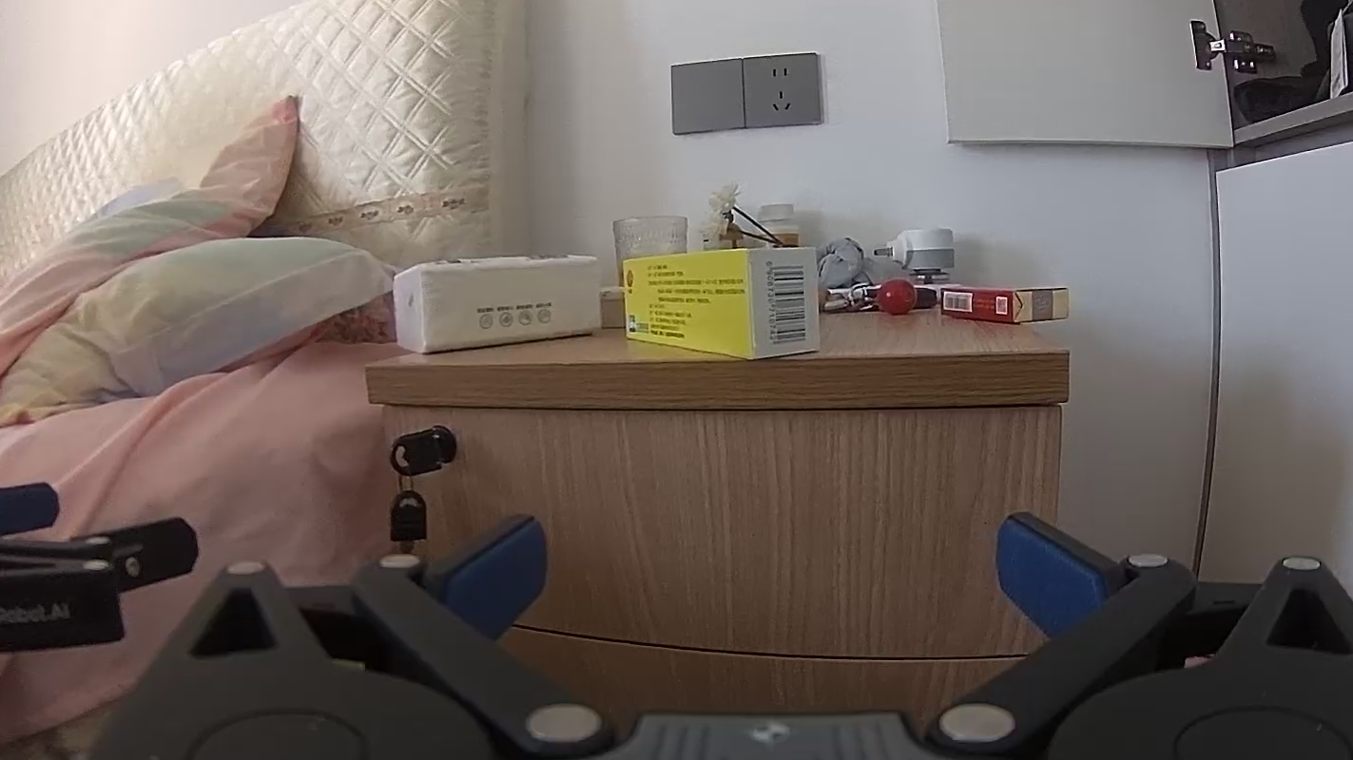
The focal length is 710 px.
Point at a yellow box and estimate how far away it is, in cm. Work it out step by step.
Pixel: (721, 303)
Edge pixels: (718, 250), (724, 355)
Apparent size = √((724 − 718)² + (355 − 250)²) = 105 px
Real size ≈ 5.1 cm
Depth = focal length × real size / apparent size = 710 × 5.1 / 105 = 34.5 cm
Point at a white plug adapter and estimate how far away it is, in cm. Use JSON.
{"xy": [920, 251], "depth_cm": 69.2}
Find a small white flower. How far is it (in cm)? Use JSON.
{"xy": [725, 201], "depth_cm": 68.0}
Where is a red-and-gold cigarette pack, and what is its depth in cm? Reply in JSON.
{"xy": [1004, 303], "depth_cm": 44.0}
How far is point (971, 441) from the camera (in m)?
0.327
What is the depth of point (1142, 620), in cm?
7.1
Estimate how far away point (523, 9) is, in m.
0.764
